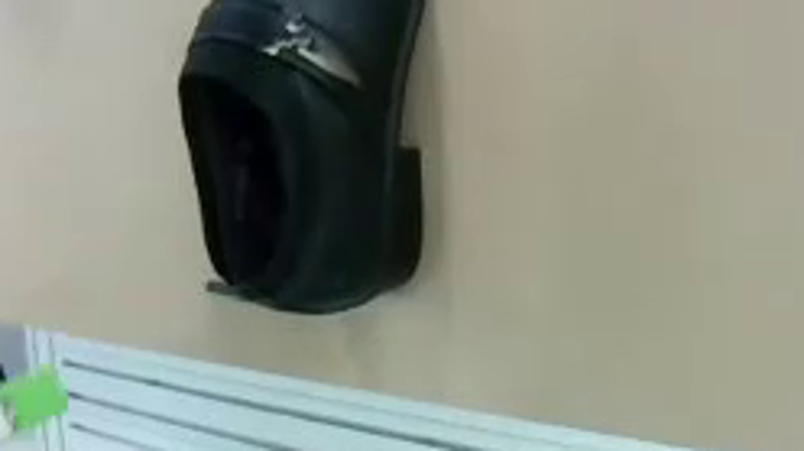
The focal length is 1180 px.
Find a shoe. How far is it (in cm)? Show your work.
Location: (299, 56)
Endpoints: (200, 25), (417, 30)
Size in pixels = sqrt((417 - 200)^2 + (30 - 25)^2) = 217 px
Physical size: about 9.9 cm
Depth = focal length * physical size / size in pixels = 1180 * 9.9 / 217 = 53.8 cm
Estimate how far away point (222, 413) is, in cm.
91.5
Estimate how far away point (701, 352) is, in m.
0.49
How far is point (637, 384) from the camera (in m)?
0.52
